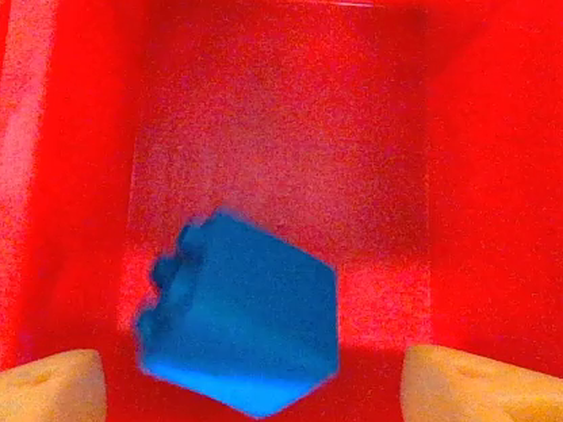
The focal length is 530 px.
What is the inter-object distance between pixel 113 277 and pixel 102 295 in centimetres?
1.1

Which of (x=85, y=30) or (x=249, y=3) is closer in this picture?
(x=85, y=30)

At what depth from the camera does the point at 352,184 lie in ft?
0.572

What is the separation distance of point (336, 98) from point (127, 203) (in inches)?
3.03

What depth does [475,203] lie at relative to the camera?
0.143 metres

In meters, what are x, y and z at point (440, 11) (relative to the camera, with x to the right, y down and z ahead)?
(0.052, -0.065, 0.171)

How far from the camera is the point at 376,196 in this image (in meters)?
0.175

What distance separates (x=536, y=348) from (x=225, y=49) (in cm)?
12.6

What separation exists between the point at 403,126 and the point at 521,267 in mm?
71

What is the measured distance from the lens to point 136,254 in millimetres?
165

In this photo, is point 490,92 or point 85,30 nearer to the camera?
point 85,30

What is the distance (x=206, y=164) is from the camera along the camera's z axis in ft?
0.559

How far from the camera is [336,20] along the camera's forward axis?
180 millimetres

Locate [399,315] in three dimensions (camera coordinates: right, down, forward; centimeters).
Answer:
(3.7, 3.3, 17.1)

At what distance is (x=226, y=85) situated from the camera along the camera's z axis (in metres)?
0.174

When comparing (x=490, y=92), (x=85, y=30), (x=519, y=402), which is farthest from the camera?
(x=490, y=92)

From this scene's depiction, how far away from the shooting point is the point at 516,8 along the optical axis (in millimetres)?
125
